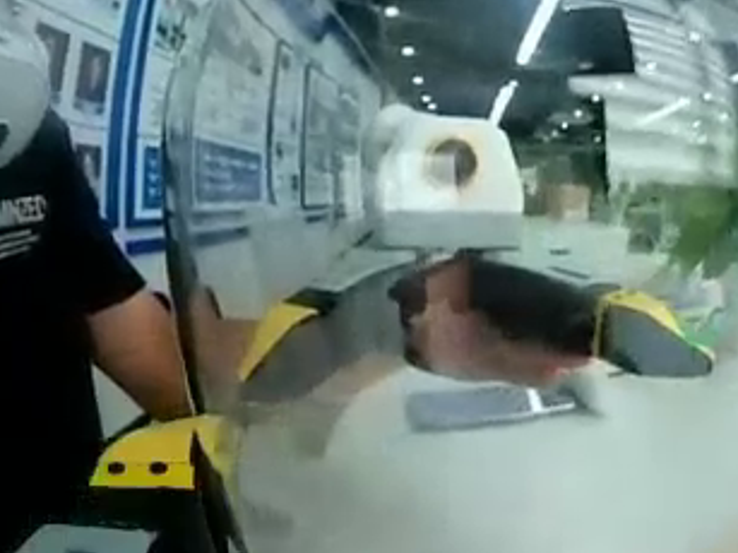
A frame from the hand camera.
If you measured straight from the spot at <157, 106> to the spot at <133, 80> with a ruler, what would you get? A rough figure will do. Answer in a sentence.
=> The straight-line distance between the spot at <157, 106> and the spot at <133, 80> is 0.2 m.
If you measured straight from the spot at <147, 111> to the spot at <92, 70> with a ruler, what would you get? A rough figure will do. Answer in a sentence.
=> The straight-line distance between the spot at <147, 111> and the spot at <92, 70> is 0.4 m.
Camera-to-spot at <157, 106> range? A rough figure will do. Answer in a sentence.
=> Seen from the camera, the spot at <157, 106> lies at a depth of 1.9 m.
